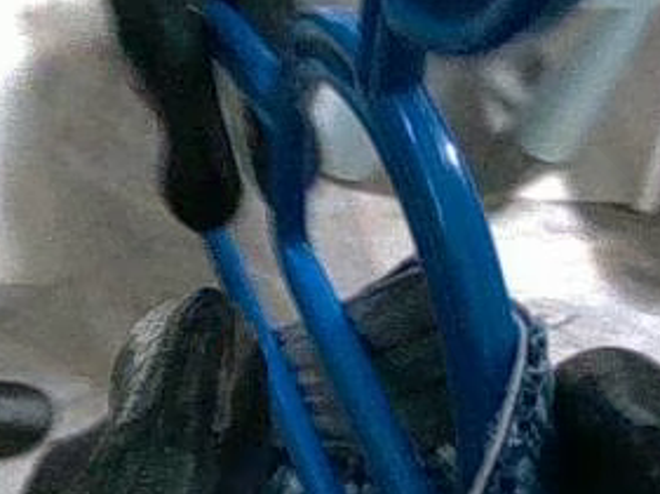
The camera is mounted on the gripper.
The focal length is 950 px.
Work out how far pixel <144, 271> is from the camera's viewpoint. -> Maybe 0.920 m.
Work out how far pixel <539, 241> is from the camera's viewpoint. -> Maybe 1.042 m.
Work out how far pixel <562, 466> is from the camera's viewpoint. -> Maybe 0.083 m.
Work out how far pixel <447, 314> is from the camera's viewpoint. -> Maybe 0.090 m.
